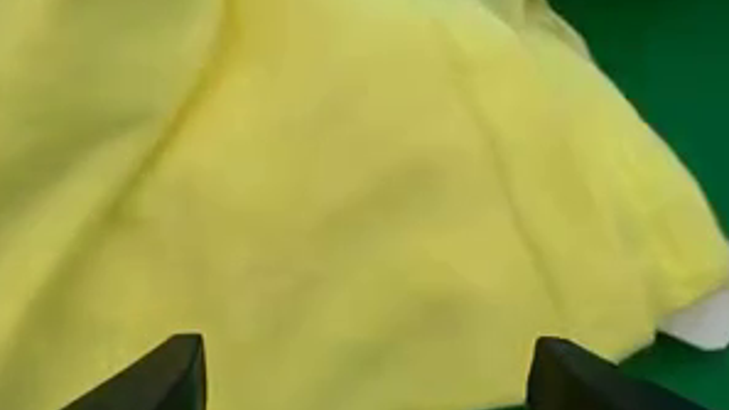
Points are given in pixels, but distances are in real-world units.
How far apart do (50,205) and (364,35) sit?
0.254 feet

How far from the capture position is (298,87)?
0.575ft

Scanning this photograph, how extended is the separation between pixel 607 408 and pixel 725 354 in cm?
12.9

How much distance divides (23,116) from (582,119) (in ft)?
0.39

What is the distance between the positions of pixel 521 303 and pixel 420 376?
29mm

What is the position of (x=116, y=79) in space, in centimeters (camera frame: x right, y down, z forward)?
(-5.2, -2.6, 16.2)

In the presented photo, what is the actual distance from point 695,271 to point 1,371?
0.15 m

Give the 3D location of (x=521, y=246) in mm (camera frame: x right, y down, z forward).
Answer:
(33, 9, 176)

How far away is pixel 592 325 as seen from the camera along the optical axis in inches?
6.97

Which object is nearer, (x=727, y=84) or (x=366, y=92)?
(x=366, y=92)

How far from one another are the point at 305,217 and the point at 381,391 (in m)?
0.05

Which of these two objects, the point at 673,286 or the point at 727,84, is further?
the point at 727,84

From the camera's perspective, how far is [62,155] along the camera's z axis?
0.16 meters

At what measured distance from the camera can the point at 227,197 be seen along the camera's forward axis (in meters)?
0.17

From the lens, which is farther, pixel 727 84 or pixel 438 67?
pixel 727 84

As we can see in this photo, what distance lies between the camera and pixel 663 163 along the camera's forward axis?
182mm

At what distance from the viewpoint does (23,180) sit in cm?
15.7

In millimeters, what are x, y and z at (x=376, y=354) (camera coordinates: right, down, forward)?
(2, 34, 182)

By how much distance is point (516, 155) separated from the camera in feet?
0.58

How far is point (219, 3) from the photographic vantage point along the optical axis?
6.91 inches

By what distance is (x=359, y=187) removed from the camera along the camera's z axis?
0.17 metres
